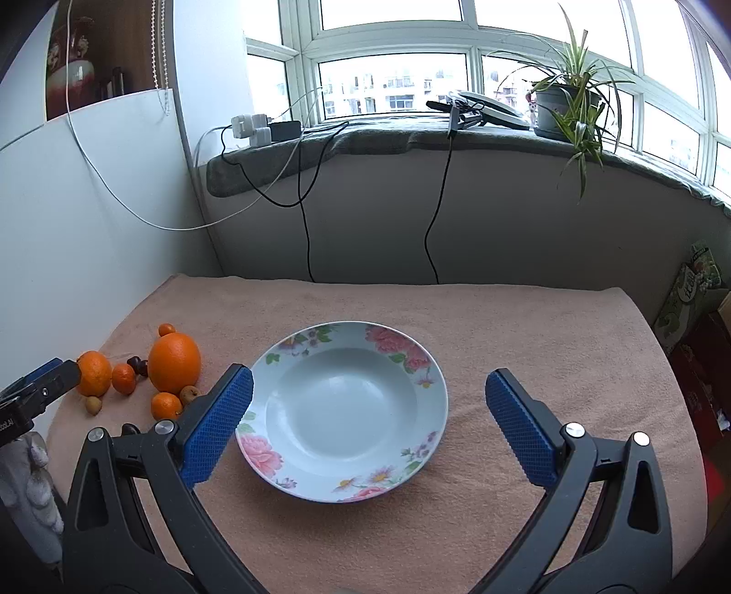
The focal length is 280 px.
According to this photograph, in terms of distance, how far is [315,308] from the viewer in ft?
1.19

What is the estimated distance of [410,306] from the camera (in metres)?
0.35

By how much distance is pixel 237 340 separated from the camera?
1.063ft

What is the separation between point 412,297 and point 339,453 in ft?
0.71

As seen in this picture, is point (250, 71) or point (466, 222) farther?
point (250, 71)

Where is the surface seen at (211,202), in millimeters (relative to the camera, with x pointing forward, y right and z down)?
(532, -342, -191)

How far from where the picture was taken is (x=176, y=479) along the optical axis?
43mm

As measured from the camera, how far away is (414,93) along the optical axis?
38.73 inches

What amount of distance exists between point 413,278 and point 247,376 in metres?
0.45

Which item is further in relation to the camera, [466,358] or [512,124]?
[512,124]

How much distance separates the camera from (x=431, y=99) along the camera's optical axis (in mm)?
984

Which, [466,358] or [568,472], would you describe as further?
[466,358]

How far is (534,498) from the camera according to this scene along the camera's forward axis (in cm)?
13.9

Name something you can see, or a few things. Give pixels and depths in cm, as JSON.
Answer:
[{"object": "flowered plate", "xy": [292, 475], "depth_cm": 16.8}]

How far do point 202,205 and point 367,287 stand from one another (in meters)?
0.45

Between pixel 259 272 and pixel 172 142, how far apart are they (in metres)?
0.36

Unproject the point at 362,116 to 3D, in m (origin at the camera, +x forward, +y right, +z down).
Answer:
(1.053, -0.020, -0.744)

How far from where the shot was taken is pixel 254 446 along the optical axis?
18.6cm
